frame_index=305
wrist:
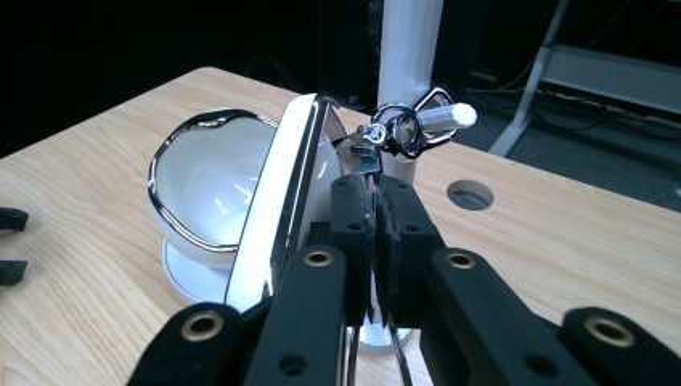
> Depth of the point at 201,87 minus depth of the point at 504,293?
53.9 cm
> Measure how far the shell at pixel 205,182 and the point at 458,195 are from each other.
26.6 cm
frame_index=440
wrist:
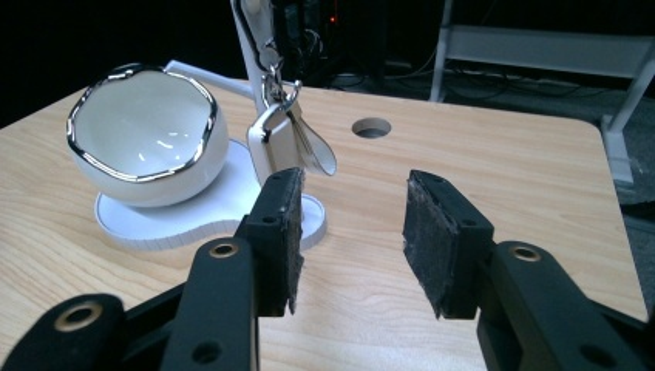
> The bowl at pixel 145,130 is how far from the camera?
34.5 cm
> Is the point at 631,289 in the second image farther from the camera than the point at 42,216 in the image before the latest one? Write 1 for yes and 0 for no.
0
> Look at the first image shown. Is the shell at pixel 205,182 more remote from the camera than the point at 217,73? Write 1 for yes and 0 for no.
0
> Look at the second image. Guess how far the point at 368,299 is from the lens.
25.0 cm
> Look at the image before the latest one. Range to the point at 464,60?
148.5 cm
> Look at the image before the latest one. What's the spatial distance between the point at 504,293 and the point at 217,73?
67.3 cm
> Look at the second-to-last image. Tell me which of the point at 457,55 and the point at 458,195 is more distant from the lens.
the point at 457,55
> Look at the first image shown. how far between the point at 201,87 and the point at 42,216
31.4 cm
